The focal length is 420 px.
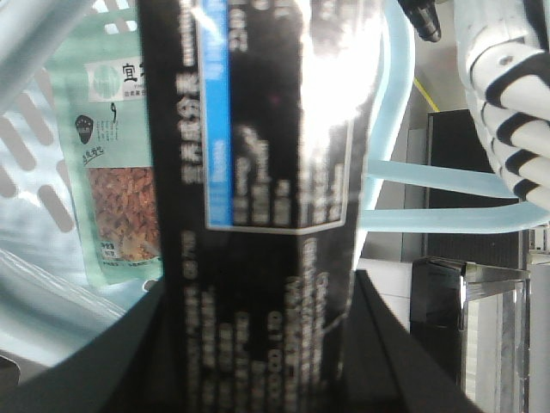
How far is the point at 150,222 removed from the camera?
294 mm

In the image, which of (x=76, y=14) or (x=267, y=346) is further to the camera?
(x=76, y=14)

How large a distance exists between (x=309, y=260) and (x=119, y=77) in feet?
0.867

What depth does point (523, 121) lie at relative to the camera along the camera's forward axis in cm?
17.7

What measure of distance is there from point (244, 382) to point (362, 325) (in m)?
0.027

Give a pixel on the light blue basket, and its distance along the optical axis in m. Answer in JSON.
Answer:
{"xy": [388, 102], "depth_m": 0.334}

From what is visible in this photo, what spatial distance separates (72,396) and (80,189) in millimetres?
270

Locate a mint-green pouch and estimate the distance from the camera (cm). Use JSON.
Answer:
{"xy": [116, 173], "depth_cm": 29.6}

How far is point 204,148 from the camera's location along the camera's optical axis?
0.215 ft

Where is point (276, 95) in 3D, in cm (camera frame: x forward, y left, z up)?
(6.3, -0.1, 1.4)

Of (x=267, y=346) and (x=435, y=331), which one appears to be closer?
(x=267, y=346)

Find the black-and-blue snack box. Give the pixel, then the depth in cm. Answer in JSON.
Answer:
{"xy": [266, 155], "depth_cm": 6.7}

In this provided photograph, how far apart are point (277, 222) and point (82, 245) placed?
0.926ft

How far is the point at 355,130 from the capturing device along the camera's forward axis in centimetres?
6.2

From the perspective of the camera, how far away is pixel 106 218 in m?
0.304

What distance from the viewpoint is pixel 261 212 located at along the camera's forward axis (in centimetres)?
6.9

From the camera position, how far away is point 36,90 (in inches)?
11.57

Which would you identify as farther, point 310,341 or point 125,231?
point 125,231

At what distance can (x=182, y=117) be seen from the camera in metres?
0.063

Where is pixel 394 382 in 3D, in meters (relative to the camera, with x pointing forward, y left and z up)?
(0.068, -0.020, -0.031)
